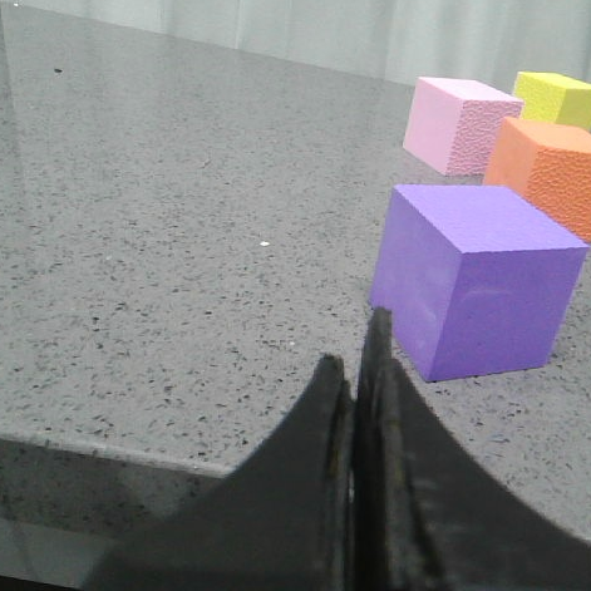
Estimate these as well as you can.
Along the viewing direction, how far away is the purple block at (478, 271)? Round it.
Around 22 cm
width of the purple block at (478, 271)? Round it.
Around 8 cm
